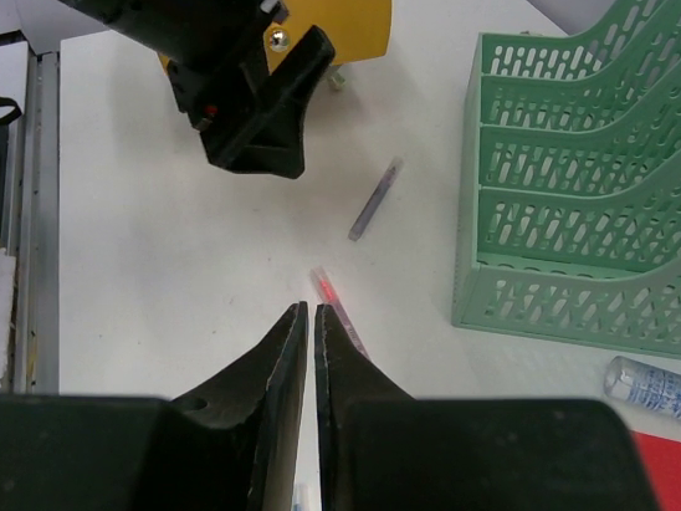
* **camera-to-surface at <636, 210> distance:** 38.4 centimetres
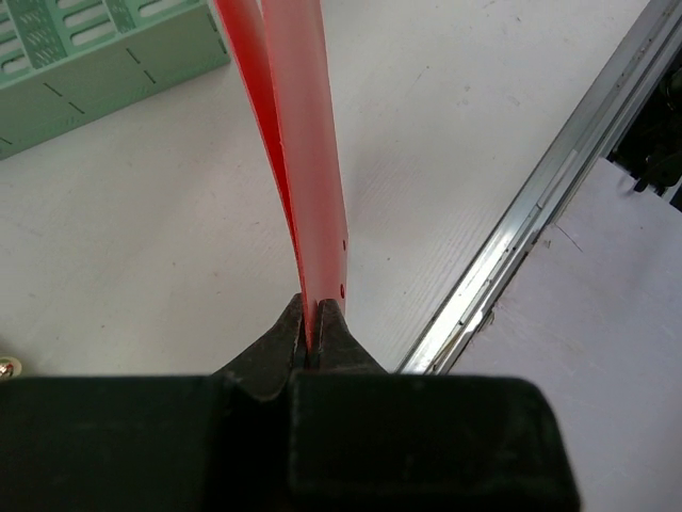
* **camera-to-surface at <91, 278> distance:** 42.6 centimetres
